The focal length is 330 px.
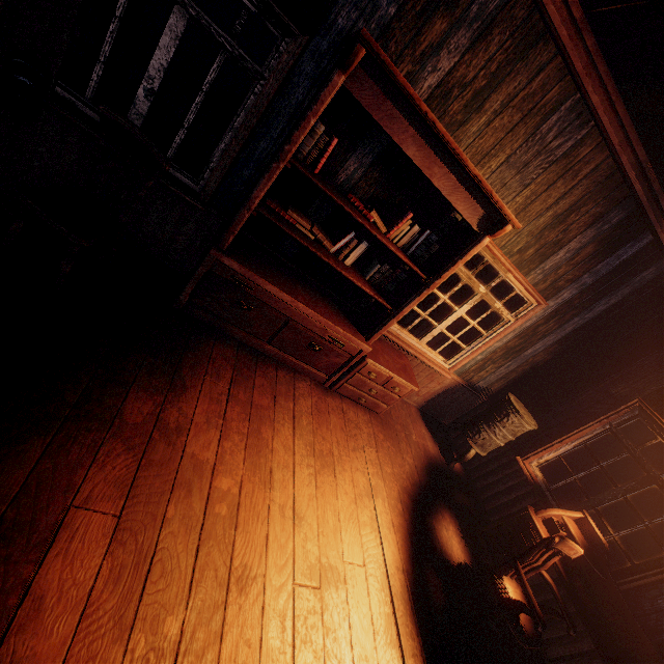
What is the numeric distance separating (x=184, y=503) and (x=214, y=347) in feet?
4.88

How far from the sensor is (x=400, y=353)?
468 cm

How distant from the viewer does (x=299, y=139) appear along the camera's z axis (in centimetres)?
249

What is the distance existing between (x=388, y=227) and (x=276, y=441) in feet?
7.72

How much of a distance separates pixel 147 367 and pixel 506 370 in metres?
4.97

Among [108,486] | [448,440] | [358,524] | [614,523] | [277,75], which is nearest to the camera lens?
[108,486]

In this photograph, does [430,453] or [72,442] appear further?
[430,453]

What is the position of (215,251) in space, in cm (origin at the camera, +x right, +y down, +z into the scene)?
(-102, -70, 290)

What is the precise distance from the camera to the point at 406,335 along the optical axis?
4516 mm

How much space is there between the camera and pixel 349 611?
2.45 meters

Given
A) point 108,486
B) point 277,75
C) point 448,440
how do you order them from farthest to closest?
point 448,440
point 277,75
point 108,486

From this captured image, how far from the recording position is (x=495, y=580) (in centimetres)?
310

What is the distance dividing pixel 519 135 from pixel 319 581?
4.19 m

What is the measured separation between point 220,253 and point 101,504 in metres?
1.99

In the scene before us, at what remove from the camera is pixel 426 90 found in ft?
9.36

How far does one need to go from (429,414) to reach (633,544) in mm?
6792

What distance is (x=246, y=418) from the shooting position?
2965 millimetres

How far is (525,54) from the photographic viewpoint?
275 cm

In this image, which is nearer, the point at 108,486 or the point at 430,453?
the point at 108,486

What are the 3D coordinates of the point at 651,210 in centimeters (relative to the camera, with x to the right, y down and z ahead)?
(349, -133, 363)

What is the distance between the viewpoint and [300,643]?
209cm

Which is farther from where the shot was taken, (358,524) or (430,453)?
(430,453)

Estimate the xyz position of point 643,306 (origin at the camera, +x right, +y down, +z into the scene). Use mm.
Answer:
(4240, -346, 4516)
